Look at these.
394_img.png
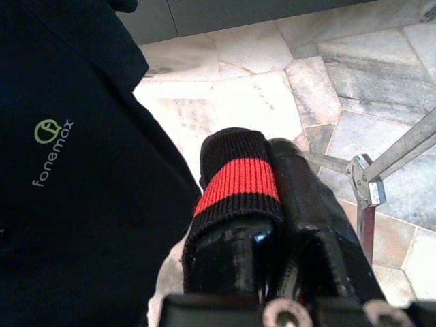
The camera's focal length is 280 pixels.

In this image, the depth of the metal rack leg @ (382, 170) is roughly 352 millimetres.
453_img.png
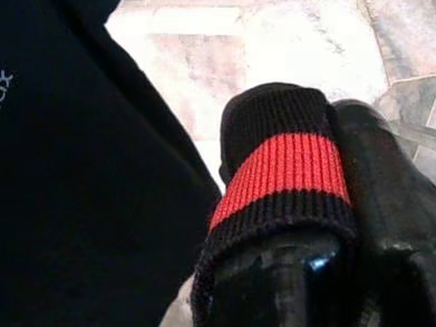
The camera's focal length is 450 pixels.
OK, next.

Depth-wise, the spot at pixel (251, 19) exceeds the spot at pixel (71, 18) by 647 millimetres.
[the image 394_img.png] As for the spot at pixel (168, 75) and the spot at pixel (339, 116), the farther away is the spot at pixel (168, 75).
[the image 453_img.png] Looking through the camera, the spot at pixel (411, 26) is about 835 millimetres away.
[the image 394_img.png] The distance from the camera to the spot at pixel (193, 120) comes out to 906 millimetres.
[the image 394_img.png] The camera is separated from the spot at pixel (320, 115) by 837 millimetres.
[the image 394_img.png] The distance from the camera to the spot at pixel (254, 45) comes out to 1009 millimetres.
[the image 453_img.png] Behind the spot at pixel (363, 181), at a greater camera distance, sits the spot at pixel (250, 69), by 815 millimetres.
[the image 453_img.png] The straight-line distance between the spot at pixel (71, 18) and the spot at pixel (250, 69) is 625 millimetres.
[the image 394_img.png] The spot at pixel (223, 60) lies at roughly 1002 millimetres from the camera.
